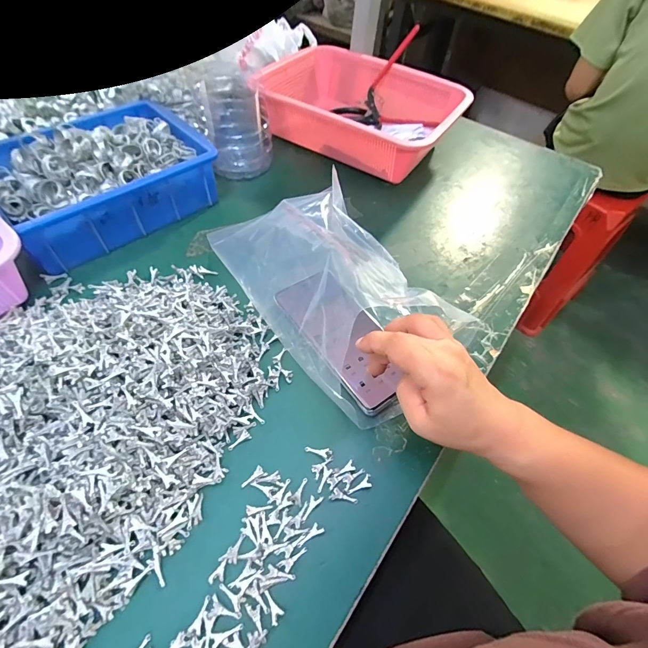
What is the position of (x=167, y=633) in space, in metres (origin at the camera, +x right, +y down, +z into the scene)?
(-0.101, 0.200, 0.228)

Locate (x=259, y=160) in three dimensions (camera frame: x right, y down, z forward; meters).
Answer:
(-0.096, -0.243, 0.527)

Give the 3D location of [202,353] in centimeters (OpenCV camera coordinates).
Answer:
(-10.5, 2.5, 30.7)

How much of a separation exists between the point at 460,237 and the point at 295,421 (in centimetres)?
32.5

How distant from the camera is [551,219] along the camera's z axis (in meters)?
0.501

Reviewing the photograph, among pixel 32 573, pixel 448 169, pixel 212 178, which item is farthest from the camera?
pixel 448 169

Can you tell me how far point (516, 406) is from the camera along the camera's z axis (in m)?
0.274

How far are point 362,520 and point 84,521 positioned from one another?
0.197 meters

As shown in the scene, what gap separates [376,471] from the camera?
11.60 inches

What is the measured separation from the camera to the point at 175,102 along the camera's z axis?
50.2cm

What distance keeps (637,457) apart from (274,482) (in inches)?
53.14

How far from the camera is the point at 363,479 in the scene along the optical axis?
0.286m

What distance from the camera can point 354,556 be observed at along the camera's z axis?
25.9 centimetres

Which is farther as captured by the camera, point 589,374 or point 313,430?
point 589,374

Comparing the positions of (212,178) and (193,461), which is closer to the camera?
(193,461)

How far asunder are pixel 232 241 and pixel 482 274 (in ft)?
0.995

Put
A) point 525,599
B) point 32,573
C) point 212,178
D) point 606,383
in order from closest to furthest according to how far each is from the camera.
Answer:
point 32,573 < point 212,178 < point 525,599 < point 606,383

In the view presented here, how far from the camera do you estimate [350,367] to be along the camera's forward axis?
33.6cm

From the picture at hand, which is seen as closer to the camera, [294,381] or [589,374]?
[294,381]

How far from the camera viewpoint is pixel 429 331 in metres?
0.281

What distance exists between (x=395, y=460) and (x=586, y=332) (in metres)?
1.380

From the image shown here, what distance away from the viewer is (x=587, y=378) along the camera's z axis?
1.216 m

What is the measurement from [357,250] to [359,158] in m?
0.203
